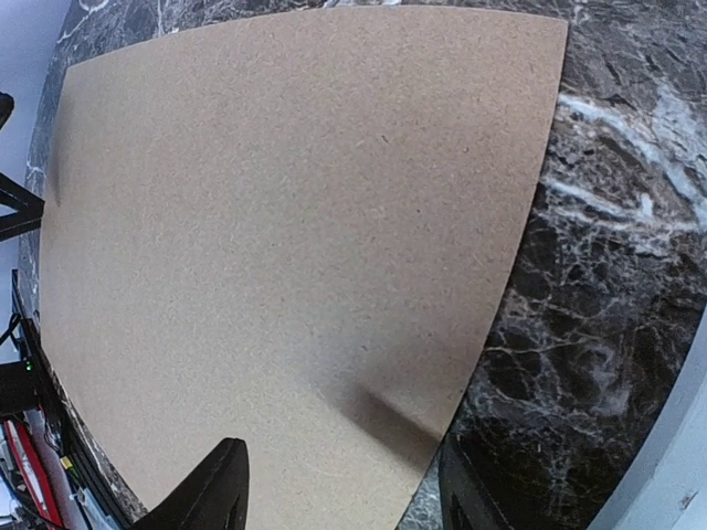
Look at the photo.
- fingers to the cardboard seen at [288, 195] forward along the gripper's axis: 56 millimetres
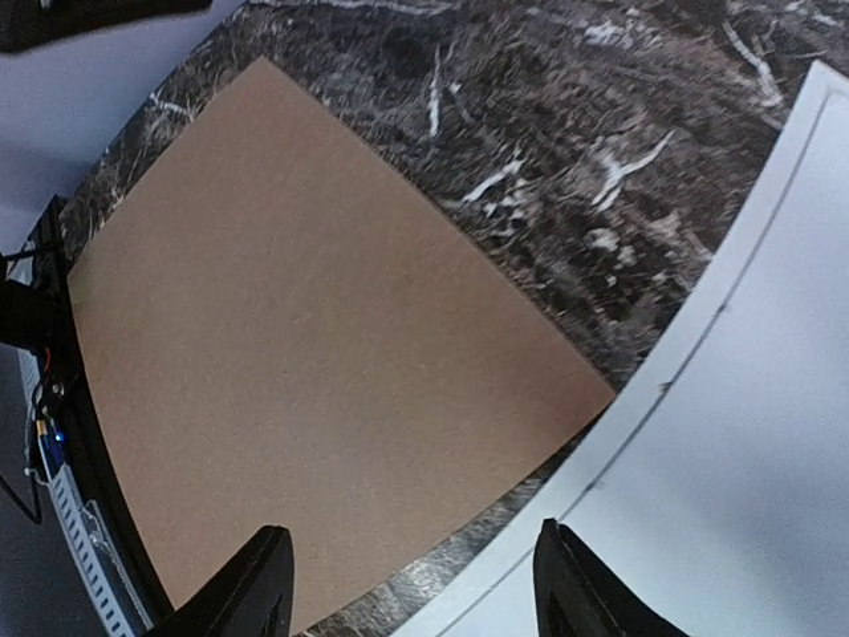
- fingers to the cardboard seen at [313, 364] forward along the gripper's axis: 152 millimetres
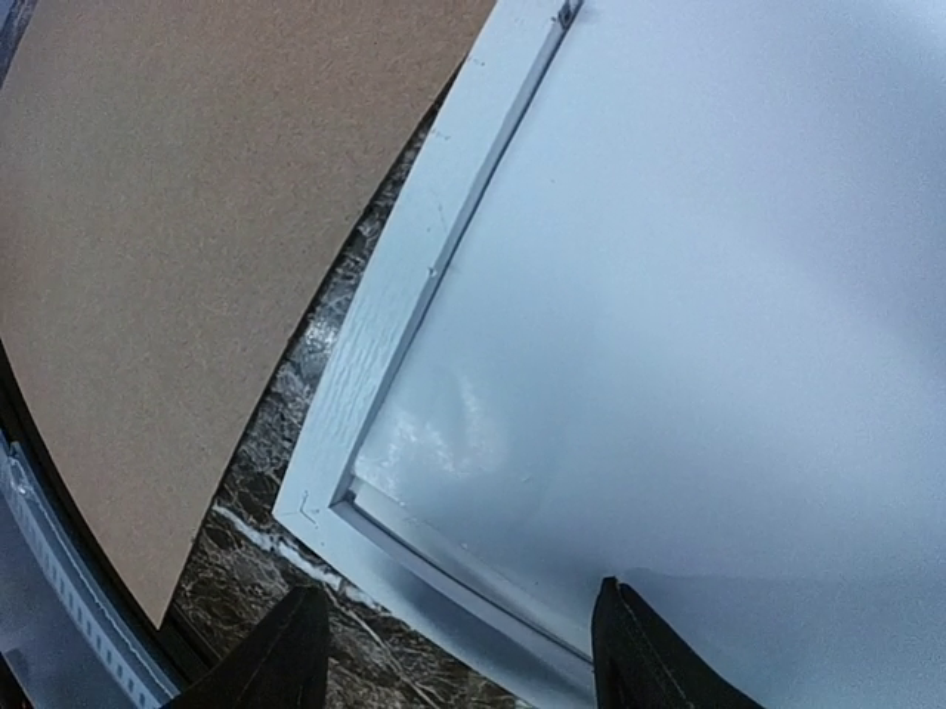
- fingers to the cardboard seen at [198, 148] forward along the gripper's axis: 99 millimetres
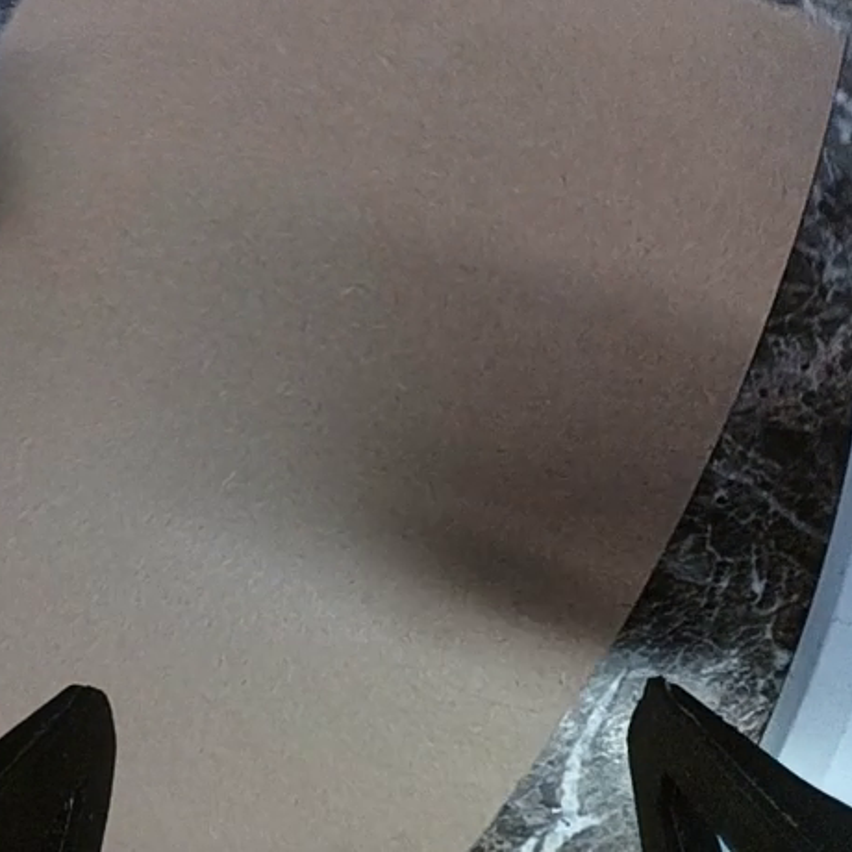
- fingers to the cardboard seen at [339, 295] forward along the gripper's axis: 96 millimetres
